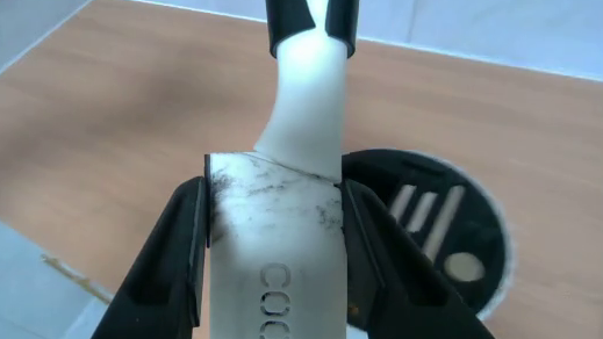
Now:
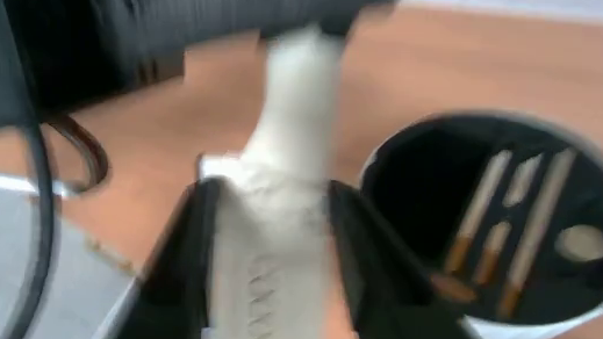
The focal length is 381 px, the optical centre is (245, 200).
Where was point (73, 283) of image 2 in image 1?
[32, 299]
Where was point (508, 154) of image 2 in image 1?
[411, 189]
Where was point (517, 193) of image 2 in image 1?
[417, 221]
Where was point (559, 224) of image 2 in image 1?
[447, 249]
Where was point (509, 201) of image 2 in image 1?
[410, 228]
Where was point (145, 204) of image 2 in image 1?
[103, 221]
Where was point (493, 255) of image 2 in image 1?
hidden
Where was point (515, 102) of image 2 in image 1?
[449, 135]
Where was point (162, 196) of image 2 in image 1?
[119, 214]
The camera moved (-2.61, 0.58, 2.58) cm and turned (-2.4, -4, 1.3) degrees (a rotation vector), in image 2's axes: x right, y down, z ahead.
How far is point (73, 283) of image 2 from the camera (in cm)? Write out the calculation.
In image 1: (32, 299)
Lens distortion: small
Without the rotation = (32, 299) rotated by (2.4, 4, -1.3) degrees = (70, 283)
Parallax in x = 70 - 73 = -3 px, too small to triangulate
Estimated depth ≈ 113.4 cm
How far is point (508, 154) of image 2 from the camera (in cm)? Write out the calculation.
In image 1: (411, 189)
Lens distortion: small
Without the rotation = (411, 189) rotated by (2.4, 4, -1.3) degrees = (444, 168)
Parallax in x = 444 - 508 = -64 px
Pixels from centre = 444 - 245 = 199 px
Depth = (focal length * move right - pixels from centre * move ahead) / parallax = (381 * (-2.61) - 199 * 2.58) / (-64) = (-994.41 - 513.42) / (-64) = -1507.83 / (-64) = 23.6 cm
